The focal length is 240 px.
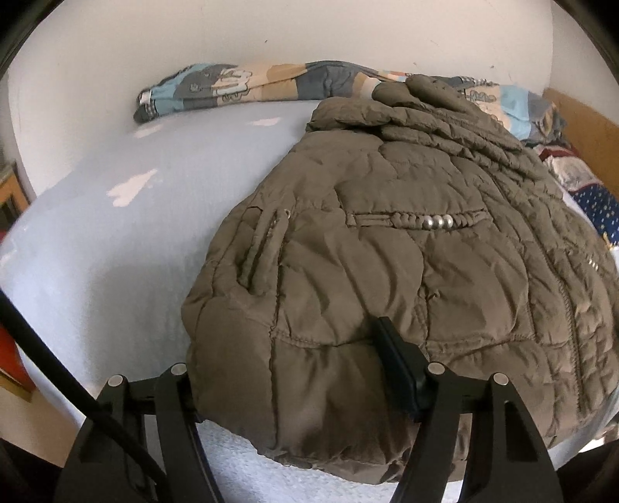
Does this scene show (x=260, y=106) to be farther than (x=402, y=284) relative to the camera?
Yes

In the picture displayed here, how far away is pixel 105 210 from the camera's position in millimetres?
225

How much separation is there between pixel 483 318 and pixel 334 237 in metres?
0.099

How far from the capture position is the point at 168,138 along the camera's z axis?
407mm

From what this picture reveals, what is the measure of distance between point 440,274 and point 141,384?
15.8 centimetres

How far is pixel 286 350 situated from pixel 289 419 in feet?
0.094

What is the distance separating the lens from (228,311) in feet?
0.307

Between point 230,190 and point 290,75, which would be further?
point 290,75

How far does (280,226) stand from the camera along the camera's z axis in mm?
136

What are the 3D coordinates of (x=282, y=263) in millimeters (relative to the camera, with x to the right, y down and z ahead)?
(-13, 2, 121)

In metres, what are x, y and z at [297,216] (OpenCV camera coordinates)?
(-0.007, -0.026, 0.147)

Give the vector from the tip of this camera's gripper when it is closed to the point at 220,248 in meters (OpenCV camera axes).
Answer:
(-0.051, -0.041, 0.001)

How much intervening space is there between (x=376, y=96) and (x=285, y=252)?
356 mm

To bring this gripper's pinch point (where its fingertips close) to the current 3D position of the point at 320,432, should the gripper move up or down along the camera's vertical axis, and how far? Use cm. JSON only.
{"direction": "down", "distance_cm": 3.0}

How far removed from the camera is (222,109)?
587mm

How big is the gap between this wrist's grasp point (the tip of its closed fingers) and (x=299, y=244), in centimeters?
4.3

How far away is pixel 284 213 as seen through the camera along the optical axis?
0.471 feet

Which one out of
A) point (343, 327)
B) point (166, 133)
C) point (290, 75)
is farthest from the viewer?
point (290, 75)

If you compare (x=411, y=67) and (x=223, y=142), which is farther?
(x=411, y=67)

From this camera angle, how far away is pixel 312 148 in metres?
0.223

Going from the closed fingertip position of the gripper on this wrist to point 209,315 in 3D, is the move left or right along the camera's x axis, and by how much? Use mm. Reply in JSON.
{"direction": "left", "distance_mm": 41}

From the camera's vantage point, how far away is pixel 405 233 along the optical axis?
14.9cm

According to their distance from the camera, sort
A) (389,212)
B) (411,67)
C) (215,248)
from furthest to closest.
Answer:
1. (411,67)
2. (389,212)
3. (215,248)

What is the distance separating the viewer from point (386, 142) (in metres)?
0.266

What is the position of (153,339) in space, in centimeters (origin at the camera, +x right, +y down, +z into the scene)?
(-9.8, 5.1, 12.2)

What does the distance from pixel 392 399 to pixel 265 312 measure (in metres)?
0.064

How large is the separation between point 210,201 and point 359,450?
235 mm
